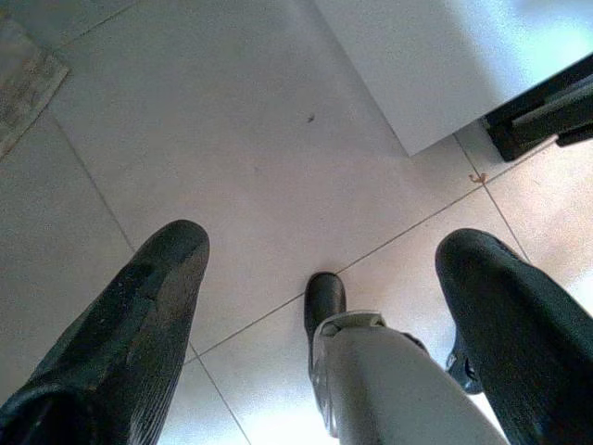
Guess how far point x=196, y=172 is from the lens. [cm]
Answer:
62.8 centimeters
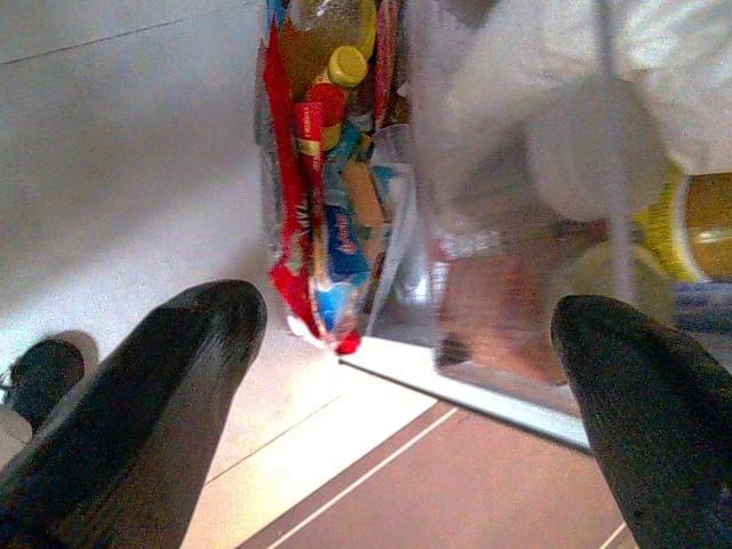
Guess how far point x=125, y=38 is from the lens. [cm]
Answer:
61.9 centimeters
